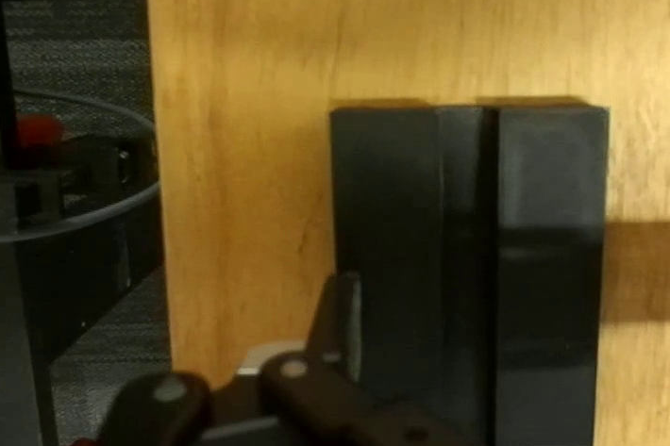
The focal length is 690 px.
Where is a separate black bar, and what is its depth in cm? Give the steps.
Position in the image: (549, 137)
Edges: (496, 280), (601, 281)
Size in pixels = √((601 - 496)² + (281 - 280)²) = 105 px
Actual size ≈ 2.5 cm
Distance = focal length · actual size / size in pixels = 690 · 2.5 / 105 = 16.4 cm
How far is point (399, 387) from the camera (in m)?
0.170
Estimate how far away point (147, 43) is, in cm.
105.6
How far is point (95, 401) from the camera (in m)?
1.109
